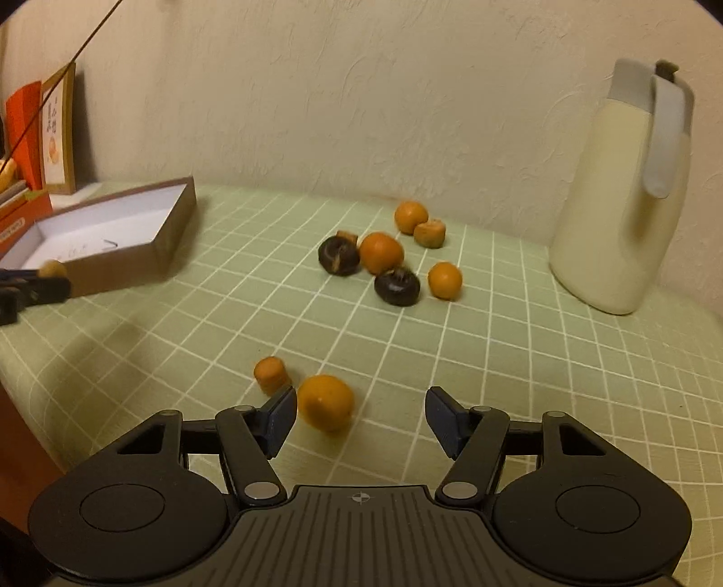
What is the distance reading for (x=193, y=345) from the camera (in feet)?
0.787

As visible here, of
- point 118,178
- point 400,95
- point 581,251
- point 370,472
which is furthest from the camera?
point 118,178

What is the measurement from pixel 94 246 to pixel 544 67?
62.0 centimetres

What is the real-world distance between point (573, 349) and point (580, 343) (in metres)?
0.015

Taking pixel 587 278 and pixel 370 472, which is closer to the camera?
pixel 370 472

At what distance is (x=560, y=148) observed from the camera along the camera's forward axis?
330 millimetres

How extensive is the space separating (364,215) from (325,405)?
29.5 cm

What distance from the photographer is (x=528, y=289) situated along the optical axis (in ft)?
1.035

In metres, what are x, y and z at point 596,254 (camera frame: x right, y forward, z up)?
(0.234, 0.270, 0.056)

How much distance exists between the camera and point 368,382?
22.3 centimetres

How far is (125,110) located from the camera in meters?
0.485

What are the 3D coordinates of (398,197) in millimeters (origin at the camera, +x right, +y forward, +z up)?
(56, 453, 159)

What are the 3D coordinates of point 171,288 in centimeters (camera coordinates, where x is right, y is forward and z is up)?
(-18.1, 29.3, 2.2)

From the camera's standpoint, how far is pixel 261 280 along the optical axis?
308 mm

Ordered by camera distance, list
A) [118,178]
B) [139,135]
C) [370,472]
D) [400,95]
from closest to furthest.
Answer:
[370,472]
[400,95]
[139,135]
[118,178]

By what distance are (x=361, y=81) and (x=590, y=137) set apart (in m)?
0.287

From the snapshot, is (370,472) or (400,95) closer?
(370,472)

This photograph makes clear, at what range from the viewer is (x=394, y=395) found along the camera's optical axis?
8.53 inches

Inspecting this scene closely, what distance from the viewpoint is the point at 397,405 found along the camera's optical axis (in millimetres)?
210

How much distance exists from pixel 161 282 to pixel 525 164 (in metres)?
0.443

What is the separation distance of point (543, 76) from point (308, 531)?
1.495 feet

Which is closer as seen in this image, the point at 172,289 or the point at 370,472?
the point at 370,472

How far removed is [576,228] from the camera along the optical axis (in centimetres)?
28.8
